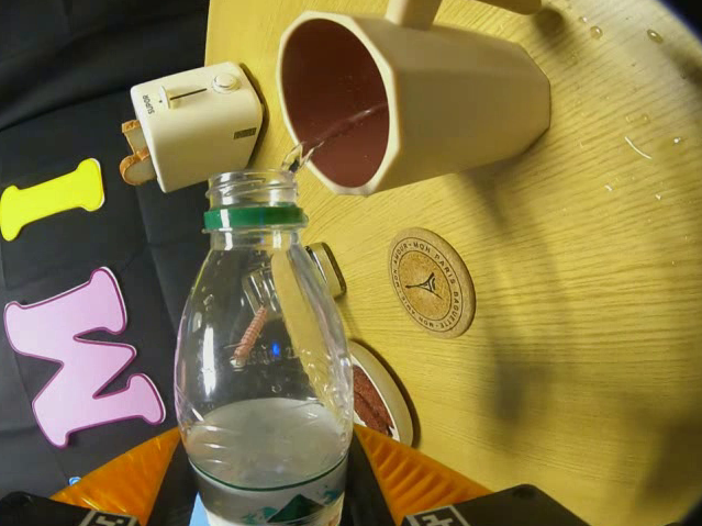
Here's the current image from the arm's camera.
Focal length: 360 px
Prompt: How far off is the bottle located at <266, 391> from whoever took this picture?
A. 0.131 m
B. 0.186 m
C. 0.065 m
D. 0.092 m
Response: D. 0.092 m

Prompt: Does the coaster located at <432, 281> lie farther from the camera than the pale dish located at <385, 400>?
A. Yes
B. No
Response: B. No

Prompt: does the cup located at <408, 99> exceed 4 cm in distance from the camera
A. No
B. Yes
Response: B. Yes

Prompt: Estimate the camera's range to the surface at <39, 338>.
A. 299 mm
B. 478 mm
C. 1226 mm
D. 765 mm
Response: B. 478 mm

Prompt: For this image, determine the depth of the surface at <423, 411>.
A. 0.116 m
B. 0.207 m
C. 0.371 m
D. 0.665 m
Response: C. 0.371 m

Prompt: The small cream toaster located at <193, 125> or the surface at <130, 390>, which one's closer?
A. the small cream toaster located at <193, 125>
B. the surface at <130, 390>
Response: A. the small cream toaster located at <193, 125>

